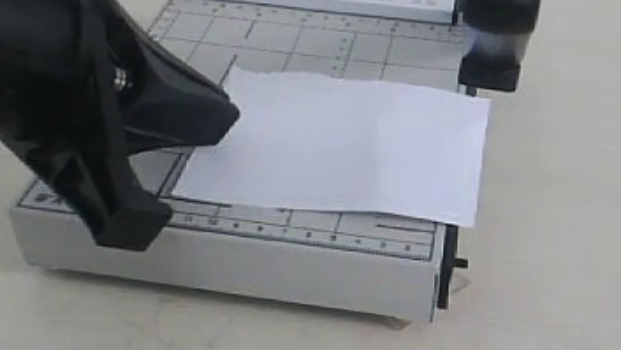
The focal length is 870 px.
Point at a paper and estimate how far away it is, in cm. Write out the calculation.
Location: (321, 143)
Edges: (230, 135), (482, 160)
Apparent span = √((482 − 230)² + (160 − 135)²) = 253 px
Physical span ≈ 11.6 cm
Depth = focal length × physical span ÷ apparent span = 870 × 11.6 ÷ 253 = 39.9 cm
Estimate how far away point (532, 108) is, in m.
0.498
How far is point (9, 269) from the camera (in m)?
0.385
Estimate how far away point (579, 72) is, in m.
0.528
